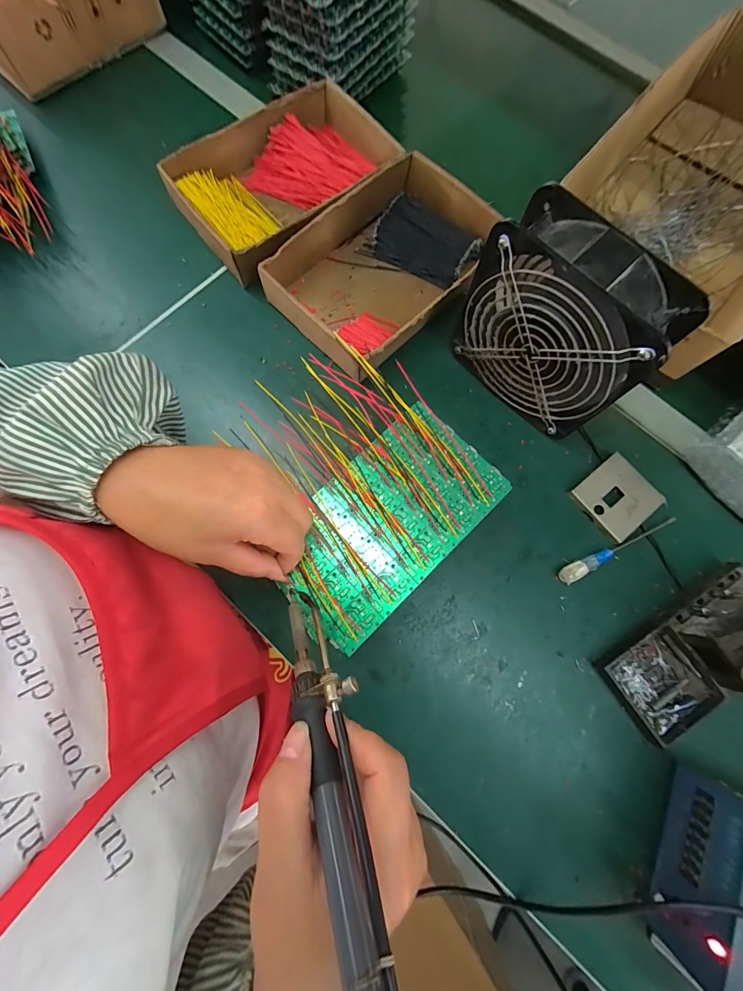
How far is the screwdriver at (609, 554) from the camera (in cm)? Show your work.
Edge pixels: (558, 579), (676, 520)
True span across the view ~ 12.1 cm
Span in the image = sqrt((676 - 558)**2 + (579 - 520)**2) = 132 px
Focal length ~ 370 px
Distance from the camera = focal length * true span / span in the image = 370 * 12.1 / 132 = 33.9 cm
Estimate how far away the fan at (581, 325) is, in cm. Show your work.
Edge pixels: (487, 237), (660, 366)
True span across the view ~ 18.4 cm
Span in the image = sqrt((660 - 487)**2 + (366 - 237)**2) = 216 px
Distance from the camera = focal length * true span / span in the image = 370 * 18.4 / 216 = 31.5 cm
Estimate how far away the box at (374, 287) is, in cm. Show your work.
Edge pixels: (301, 332), (464, 185)
True span across the view ~ 23.2 cm
Span in the image = sqrt((464 - 301)**2 + (332 - 185)**2) = 219 px
Distance from the camera = focal length * true span / span in the image = 370 * 23.2 / 219 = 39.2 cm
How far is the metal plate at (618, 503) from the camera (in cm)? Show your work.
Edge pixels: (592, 471), (642, 524)
True span across the view ~ 7.0 cm
Span in the image = sqrt((642 - 592)**2 + (524 - 471)**2) = 73 px
Distance from the camera = focal length * true span / span in the image = 370 * 7.0 / 73 = 35.5 cm
